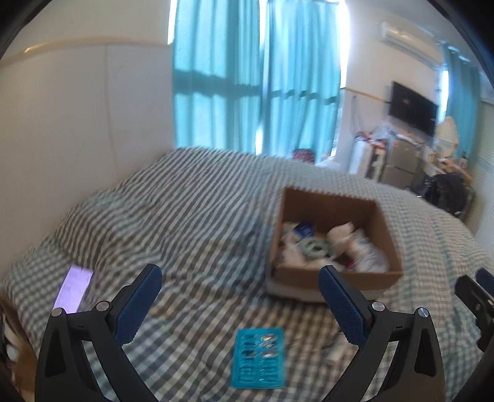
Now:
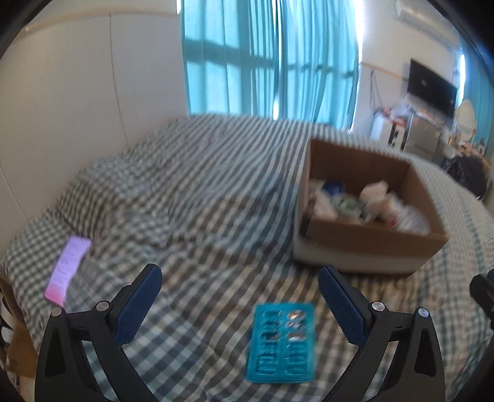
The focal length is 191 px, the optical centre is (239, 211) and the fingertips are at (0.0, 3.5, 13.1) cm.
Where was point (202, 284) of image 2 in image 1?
[193, 314]
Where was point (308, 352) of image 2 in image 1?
[279, 365]
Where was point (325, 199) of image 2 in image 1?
[294, 244]
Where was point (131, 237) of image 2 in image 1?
[131, 273]
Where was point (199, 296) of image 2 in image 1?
[192, 324]
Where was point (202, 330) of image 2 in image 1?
[195, 350]
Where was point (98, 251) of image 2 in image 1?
[102, 285]
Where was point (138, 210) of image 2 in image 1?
[134, 247]
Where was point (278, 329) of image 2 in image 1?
[254, 348]
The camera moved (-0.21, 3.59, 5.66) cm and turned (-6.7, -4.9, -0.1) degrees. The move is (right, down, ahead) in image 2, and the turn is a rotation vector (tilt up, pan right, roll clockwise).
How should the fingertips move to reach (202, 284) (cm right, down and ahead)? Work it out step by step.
Same point in image 1: (193, 314)
Lens distortion: too large to triangulate
Depth by eye ~ 21.1 cm
Right of the camera ~ -4.4 cm
Down from the camera ~ 8.6 cm
Offset = (right, down, depth) - fingertips = (-4.4, 8.6, 21.1) - (0.0, 3.5, 13.1) = (-4.4, 5.1, 8.0) cm
Would closing now pinch that exact spot? no
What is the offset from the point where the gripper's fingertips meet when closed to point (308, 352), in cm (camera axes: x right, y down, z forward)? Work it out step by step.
Same point in image 1: (279, 365)
Lens distortion: too large to triangulate
Depth by eye ~ 14.8 cm
Right of the camera ~ 7.2 cm
Down from the camera ~ 14.5 cm
Offset = (right, down, depth) - fingertips = (7.2, 14.5, 14.8) - (0.0, 3.5, 13.1) = (7.2, 11.0, 1.7) cm
Would closing now pinch that exact spot? no
